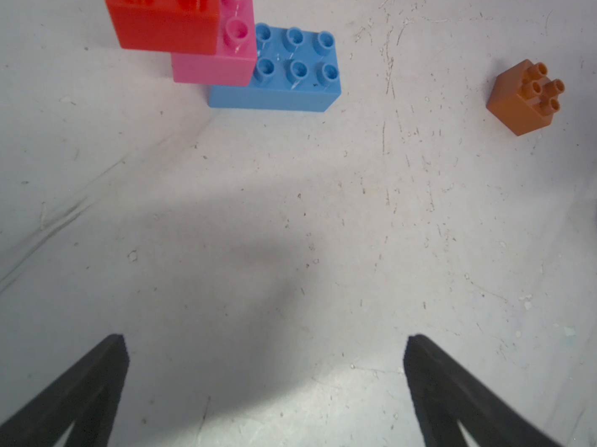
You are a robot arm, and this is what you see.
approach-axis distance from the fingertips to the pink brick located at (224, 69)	57 millimetres
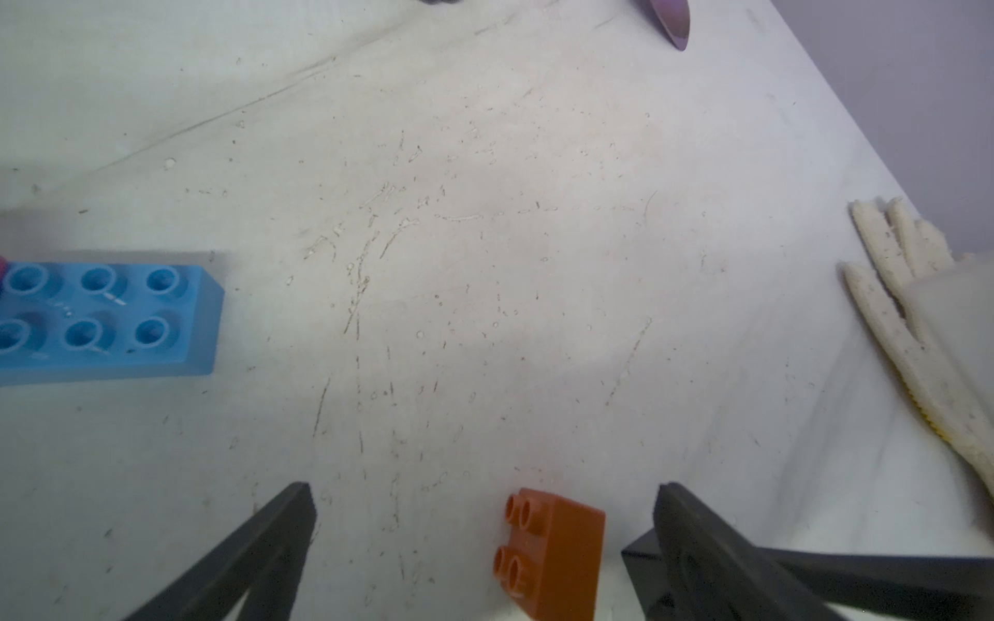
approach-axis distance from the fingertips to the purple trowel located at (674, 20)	294 millimetres
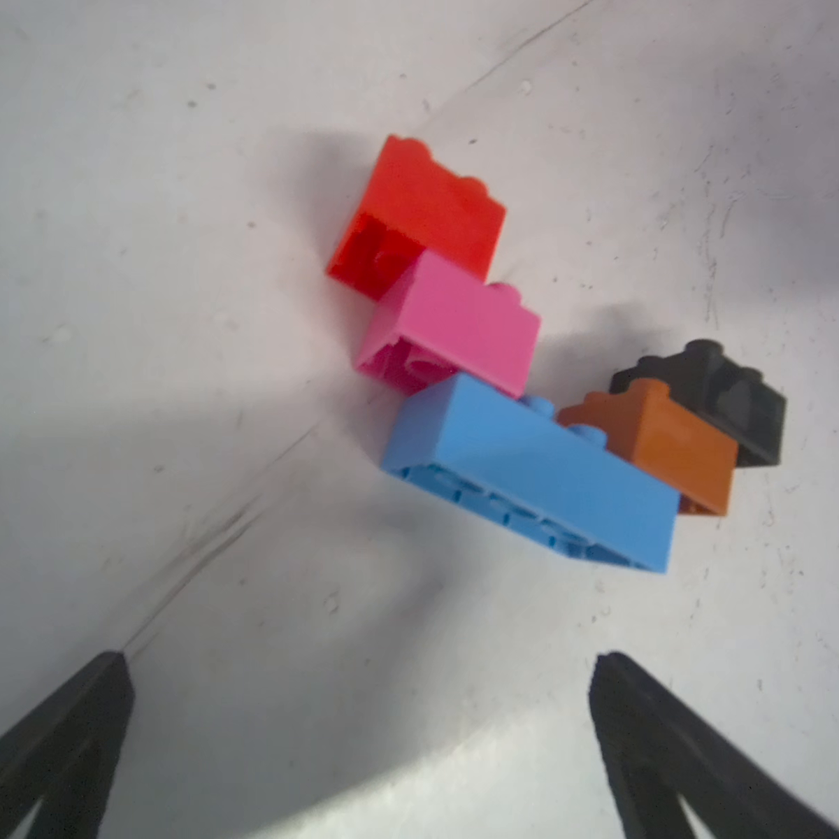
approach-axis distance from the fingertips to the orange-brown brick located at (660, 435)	37 millimetres
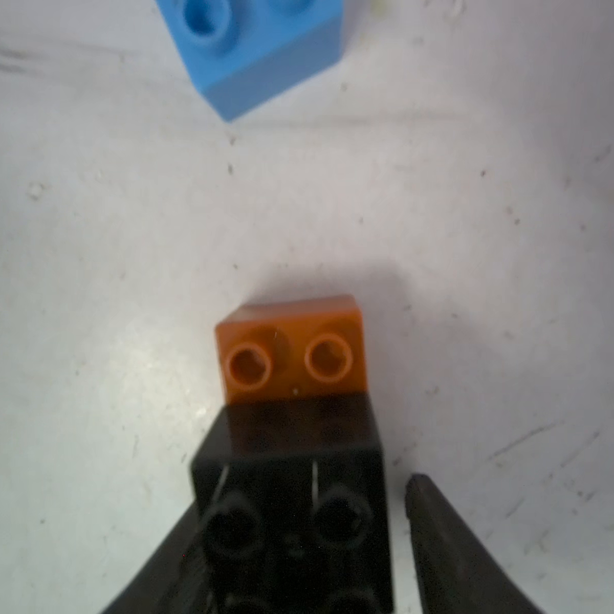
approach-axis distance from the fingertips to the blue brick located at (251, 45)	15 millimetres
